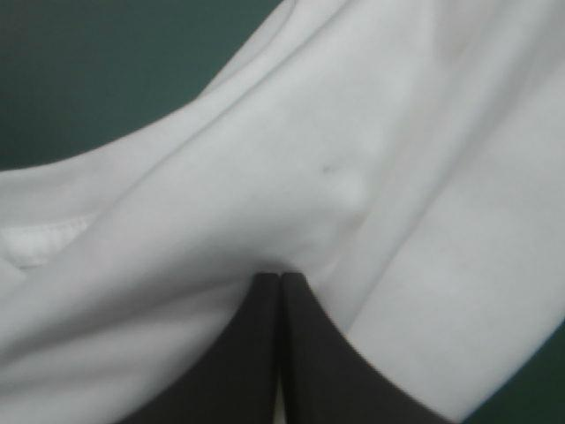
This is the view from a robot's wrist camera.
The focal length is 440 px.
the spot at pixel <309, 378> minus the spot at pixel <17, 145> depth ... -44 millimeters
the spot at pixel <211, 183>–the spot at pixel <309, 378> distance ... 57 millimeters
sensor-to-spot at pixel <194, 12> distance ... 123 millimeters
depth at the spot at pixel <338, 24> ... 121 millimeters
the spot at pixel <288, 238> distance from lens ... 118 millimeters
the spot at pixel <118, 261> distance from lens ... 107 millimeters
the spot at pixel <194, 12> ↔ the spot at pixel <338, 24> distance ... 40 millimeters
